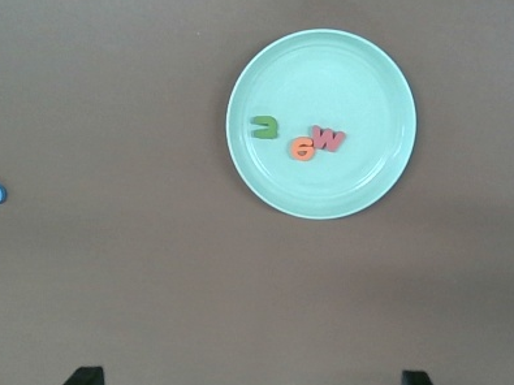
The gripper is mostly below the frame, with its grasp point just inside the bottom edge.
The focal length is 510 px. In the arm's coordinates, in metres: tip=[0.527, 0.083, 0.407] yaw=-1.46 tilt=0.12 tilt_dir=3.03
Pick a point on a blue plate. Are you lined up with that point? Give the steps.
Blue plate: pixel (323, 78)
Going straight down, the gripper lands at: (287, 168)
Offset right in the image ~ 0.040 m
Offset up in the image ~ 0.097 m
Image right, in the arm's axes = (cos(yaw), sin(yaw)) = (cos(-1.46), sin(-1.46)) = (0.111, -0.994)
Image up, in the arm's axes = (-sin(yaw), cos(yaw)) = (0.994, 0.111)
Move = offset right * image right + offset up * image up = 0.040 * (0.111, -0.994) + 0.097 * (0.994, 0.111) = (0.101, -0.029) m
Goal = tip + move = (0.527, 0.083) + (0.101, -0.029) = (0.628, 0.054) m
Length of the move = sqrt(0.101**2 + (-0.029)**2) = 0.105 m
Lined up (within 0.02 m)? 0.105 >= 0.02, so no
